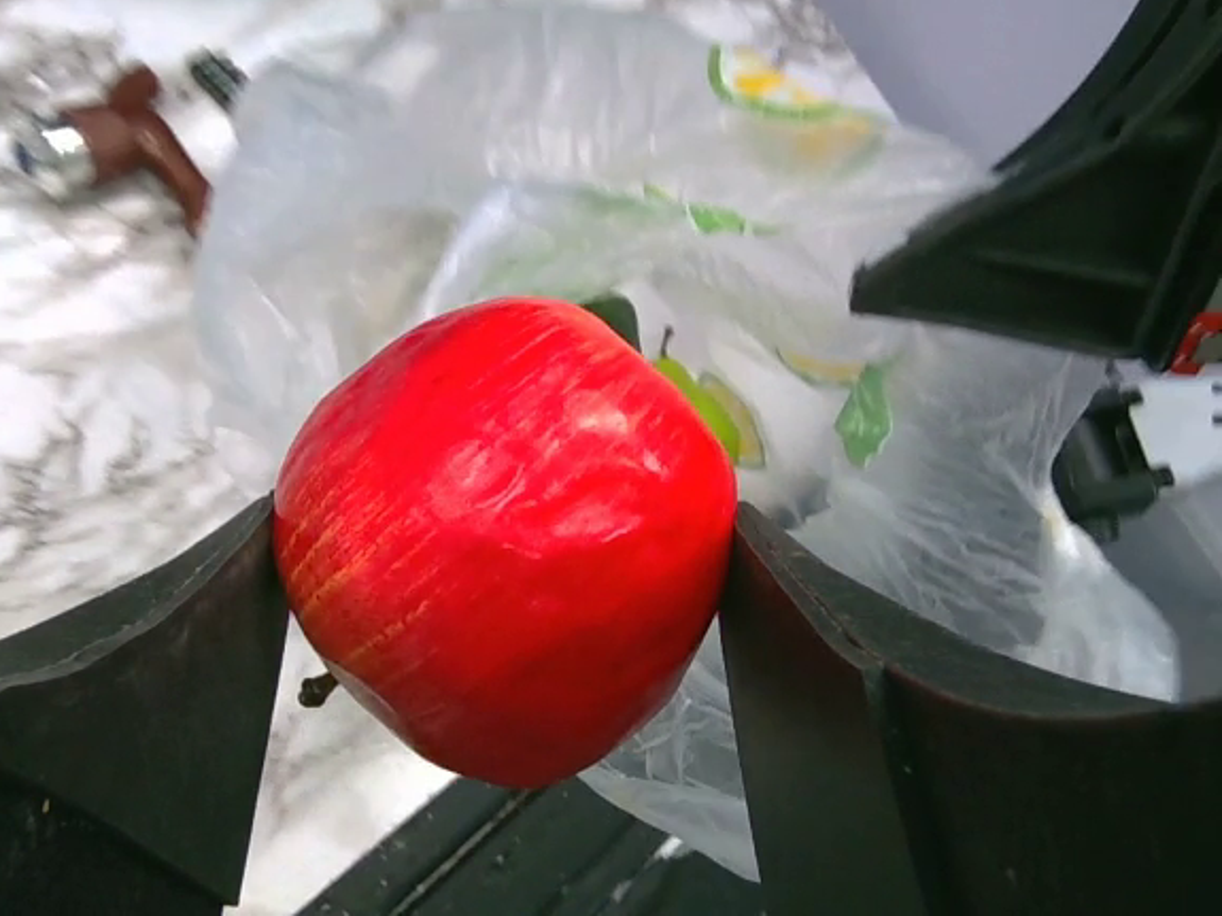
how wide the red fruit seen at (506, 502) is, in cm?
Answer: 7.0
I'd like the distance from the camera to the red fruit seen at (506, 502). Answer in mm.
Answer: 116
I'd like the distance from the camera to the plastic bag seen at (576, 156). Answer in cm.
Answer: 26.6
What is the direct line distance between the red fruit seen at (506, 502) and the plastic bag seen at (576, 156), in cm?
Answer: 17.8
